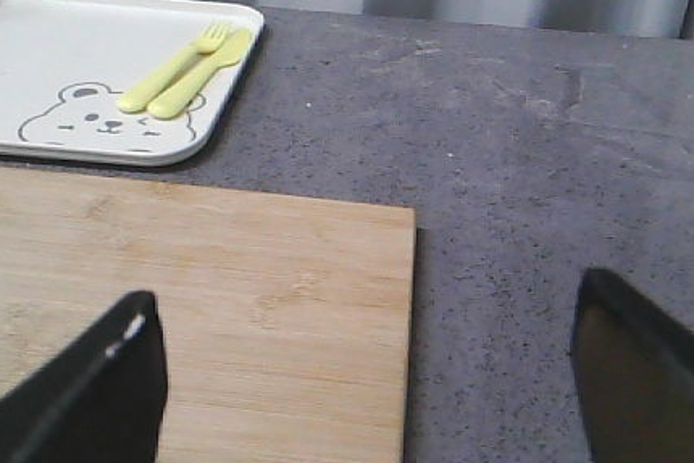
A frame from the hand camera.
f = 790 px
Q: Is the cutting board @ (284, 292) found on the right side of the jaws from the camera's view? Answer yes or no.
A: No
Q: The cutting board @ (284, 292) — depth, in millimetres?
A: Its depth is about 384 millimetres.
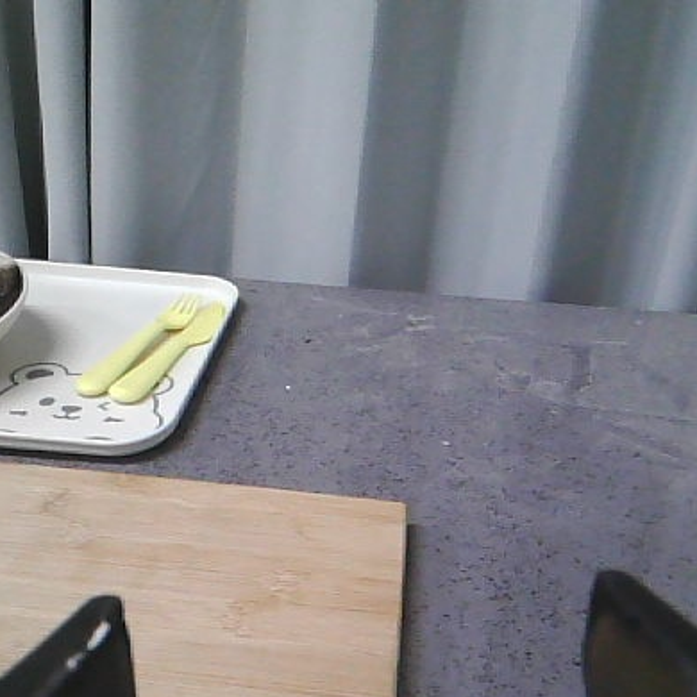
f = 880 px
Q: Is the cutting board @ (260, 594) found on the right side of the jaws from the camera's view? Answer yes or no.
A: No
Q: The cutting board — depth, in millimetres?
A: Its depth is about 383 millimetres.
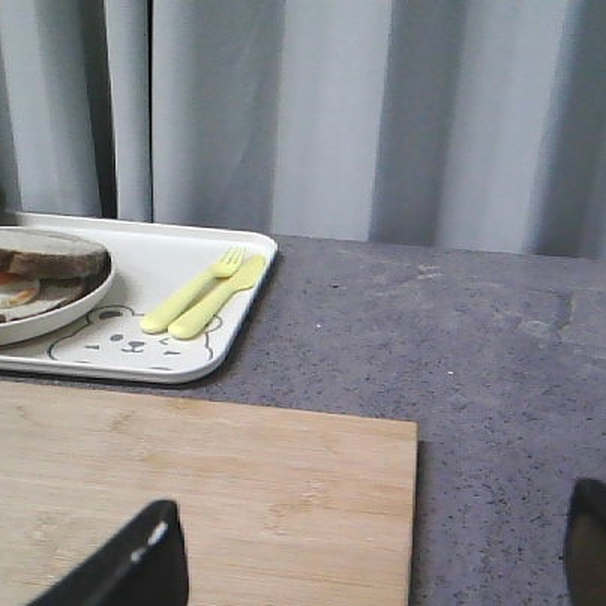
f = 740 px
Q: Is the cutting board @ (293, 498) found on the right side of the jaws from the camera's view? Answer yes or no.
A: No
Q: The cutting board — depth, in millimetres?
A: Its depth is about 384 millimetres.
